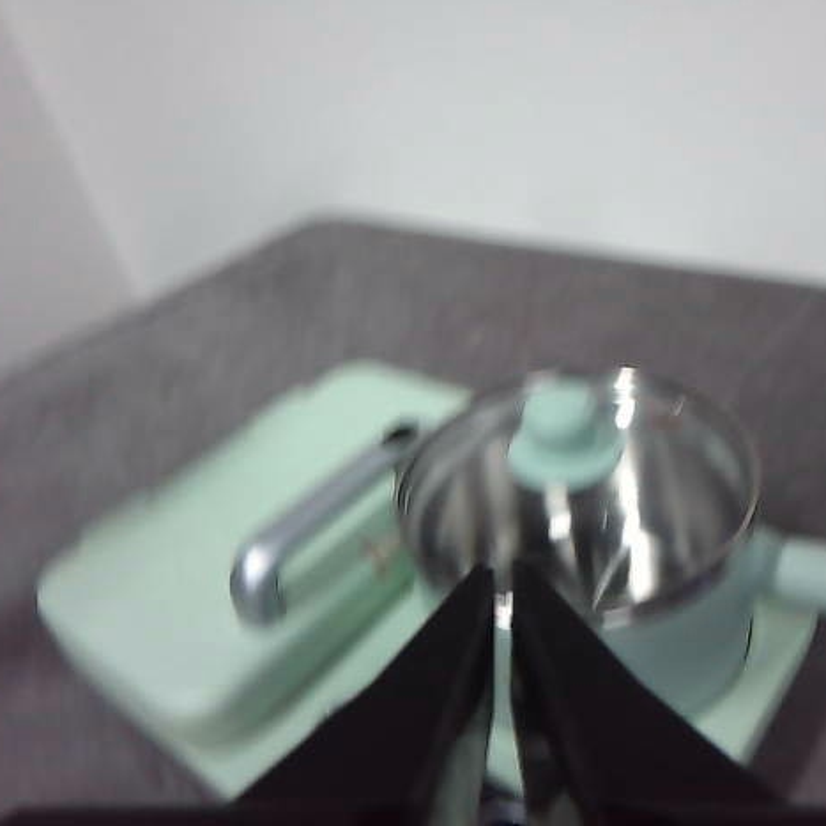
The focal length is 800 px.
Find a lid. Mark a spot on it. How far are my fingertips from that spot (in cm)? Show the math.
Where the fingertips would meet: pixel (505, 590), depth ≈ 12.3 cm
Lid: pixel (581, 450), depth ≈ 33.5 cm
Ahead = object depth - fingertip depth = 33.5 - 12.3 = 21.2 cm
Right of the fingertips ≈ 3.4 cm
Down from the fingertips ≈ -0.8 cm
Total distance = √(ahead² + right² + down²) = √(21.2² + 3.4² + (-0.8)²) = 21.5 cm
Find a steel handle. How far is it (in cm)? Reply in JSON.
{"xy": [255, 579], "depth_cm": 36.7}
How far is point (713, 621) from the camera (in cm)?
31.5
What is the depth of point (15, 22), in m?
1.163
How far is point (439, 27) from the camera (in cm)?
82.5
